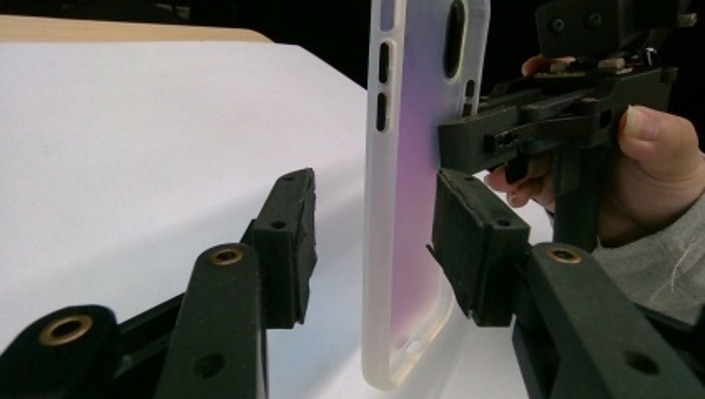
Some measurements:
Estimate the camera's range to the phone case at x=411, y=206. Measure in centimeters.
14.3 cm
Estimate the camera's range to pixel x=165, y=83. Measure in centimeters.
35.0 cm
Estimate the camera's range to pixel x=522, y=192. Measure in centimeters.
22.4 cm
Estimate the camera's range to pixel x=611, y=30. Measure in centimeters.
17.6 cm
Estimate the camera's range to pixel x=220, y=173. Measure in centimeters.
28.6 cm
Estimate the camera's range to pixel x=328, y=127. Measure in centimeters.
42.1 cm
